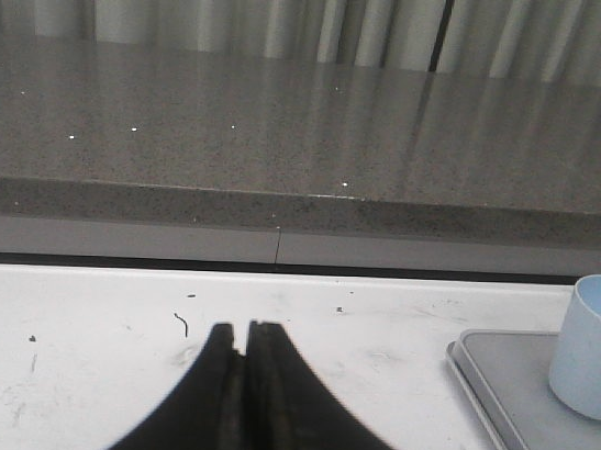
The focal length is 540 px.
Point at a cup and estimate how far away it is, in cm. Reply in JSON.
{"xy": [575, 370], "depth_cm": 37.4}
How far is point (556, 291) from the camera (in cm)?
59.9
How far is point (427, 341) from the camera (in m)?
0.499
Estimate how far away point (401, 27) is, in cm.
107.9
